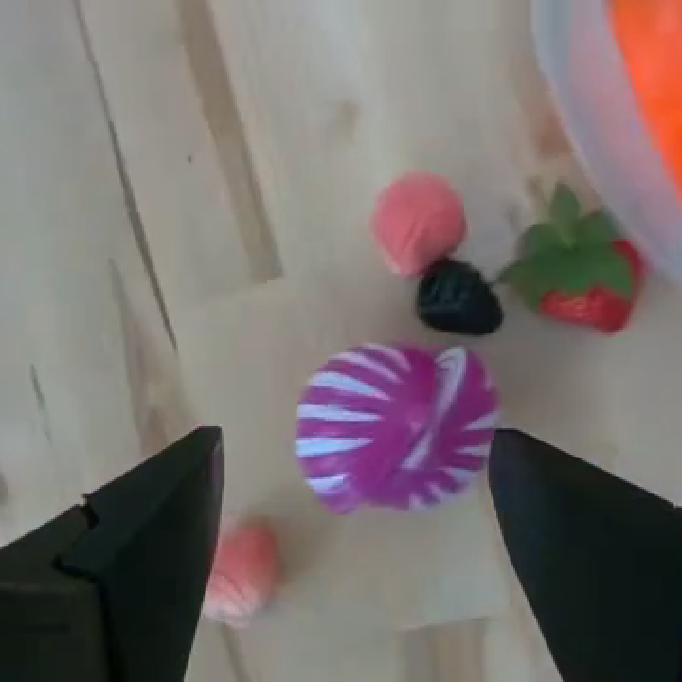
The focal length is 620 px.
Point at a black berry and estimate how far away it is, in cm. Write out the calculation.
Location: (457, 296)
Edges: (416, 288), (500, 305)
Size in the image = √((500 − 416)² + (305 − 288)²) = 86 px
Physical size ≈ 2.5 cm
Distance from the camera = focal length × physical size ÷ size in the image = 620 × 2.5 ÷ 86 = 18.0 cm
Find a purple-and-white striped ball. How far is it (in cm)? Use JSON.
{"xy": [396, 427], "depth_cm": 16.1}
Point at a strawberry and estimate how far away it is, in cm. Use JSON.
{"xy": [582, 281], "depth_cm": 16.8}
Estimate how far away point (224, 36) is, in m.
0.205
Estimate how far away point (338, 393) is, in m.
0.169
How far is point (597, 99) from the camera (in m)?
0.153
